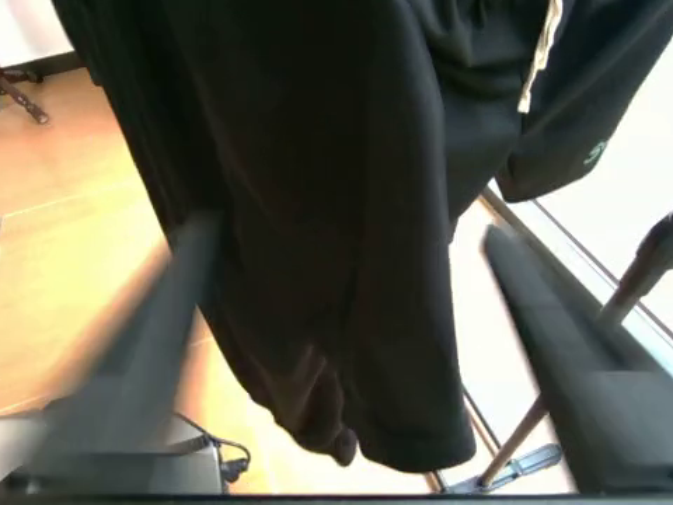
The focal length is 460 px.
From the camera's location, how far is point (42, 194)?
5.240 ft

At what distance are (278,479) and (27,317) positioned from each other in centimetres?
87.0

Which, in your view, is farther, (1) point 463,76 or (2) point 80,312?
(2) point 80,312

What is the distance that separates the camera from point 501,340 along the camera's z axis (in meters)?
1.192

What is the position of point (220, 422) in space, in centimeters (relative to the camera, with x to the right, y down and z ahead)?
(-27.6, 40.6, 105.7)

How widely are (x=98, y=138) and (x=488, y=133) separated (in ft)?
5.707

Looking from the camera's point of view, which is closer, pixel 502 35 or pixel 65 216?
pixel 502 35

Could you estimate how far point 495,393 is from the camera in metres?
1.104

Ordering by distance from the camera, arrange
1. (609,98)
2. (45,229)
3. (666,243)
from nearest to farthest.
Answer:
(666,243) → (609,98) → (45,229)

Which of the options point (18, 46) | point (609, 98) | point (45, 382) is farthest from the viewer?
point (18, 46)

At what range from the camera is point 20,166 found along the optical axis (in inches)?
67.27

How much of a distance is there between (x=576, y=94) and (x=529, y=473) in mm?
773

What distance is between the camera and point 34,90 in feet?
6.828

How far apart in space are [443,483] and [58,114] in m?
2.081

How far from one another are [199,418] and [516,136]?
0.915 metres

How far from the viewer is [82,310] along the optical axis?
1.264m

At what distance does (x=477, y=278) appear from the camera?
4.329 ft

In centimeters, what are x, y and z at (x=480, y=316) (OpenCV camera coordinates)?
(38.5, 17.3, 124.0)

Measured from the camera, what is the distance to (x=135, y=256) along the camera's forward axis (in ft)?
4.550

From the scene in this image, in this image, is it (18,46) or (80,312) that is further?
(18,46)

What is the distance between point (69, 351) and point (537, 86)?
1.243 metres

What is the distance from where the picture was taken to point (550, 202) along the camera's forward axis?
139.9 cm

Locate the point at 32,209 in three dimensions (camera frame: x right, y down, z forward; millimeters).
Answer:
(-1085, -153, 1543)
